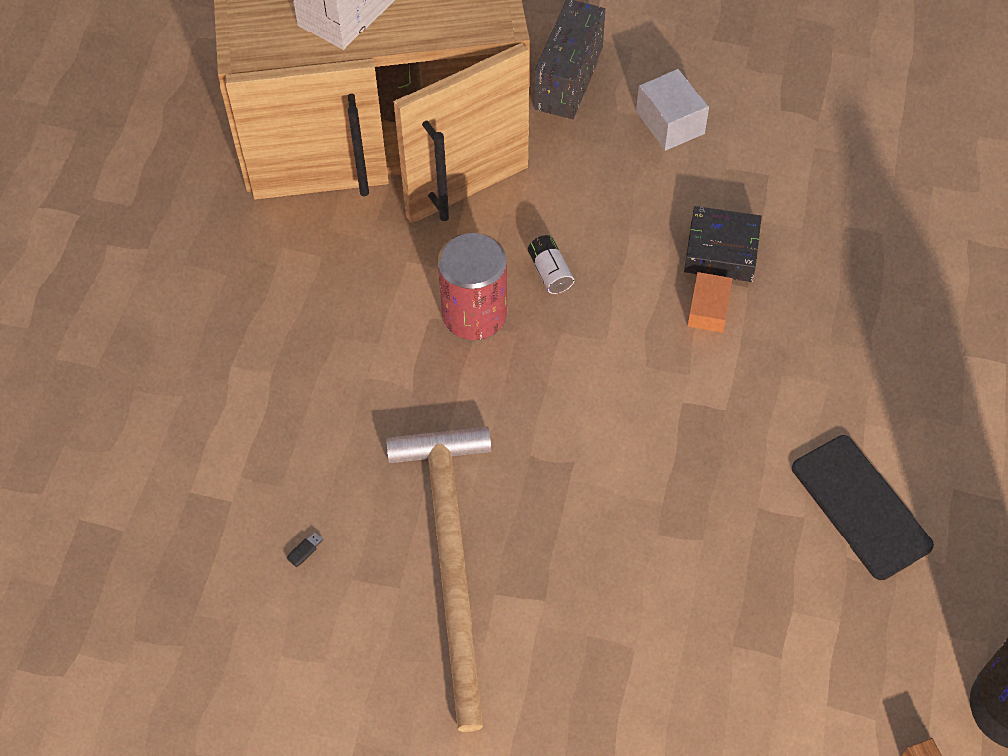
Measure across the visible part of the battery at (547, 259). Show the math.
Physical size: about 6.9 cm
Opposite edges: (536, 238), (564, 290)
Apparent size = sqrt((564 - 536)^2 + (290 - 238)^2) = 59 px
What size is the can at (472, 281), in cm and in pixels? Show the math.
Physical size: about 12.3 cm
Opposite edges: (472, 232), (472, 339)
Apparent size = 339 - 232 = 107 px
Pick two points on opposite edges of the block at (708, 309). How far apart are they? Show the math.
Physical size: about 6.5 cm
Opposite edges: (705, 329), (715, 275)
Apparent size = sqrt((715 - 705)^2 + (329 - 275)^2) = 55 px
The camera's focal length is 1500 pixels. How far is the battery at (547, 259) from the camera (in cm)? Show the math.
Distance from the camera = focal length * physical size / apparent size = 1500 * 6.9 / 59 = 175.4 cm
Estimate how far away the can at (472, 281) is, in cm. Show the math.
Distance from the camera = focal length * physical size / apparent size = 1500 * 12.3 / 107 = 172.4 cm
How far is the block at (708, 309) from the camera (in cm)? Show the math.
Distance from the camera = focal length * physical size / apparent size = 1500 * 6.5 / 55 = 177.3 cm
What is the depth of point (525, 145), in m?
1.767
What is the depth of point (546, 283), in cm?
169.8
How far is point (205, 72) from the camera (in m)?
1.892
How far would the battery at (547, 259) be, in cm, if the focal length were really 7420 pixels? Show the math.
Distance from the camera = focal length * physical size / apparent size = 7420 * 6.9 / 59 = 867.8 cm
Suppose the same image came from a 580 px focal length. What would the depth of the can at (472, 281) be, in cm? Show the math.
Distance from the camera = focal length * physical size / apparent size = 580 * 12.3 / 107 = 66.7 cm
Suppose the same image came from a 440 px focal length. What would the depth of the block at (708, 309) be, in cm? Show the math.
Distance from the camera = focal length * physical size / apparent size = 440 * 6.5 / 55 = 52.0 cm
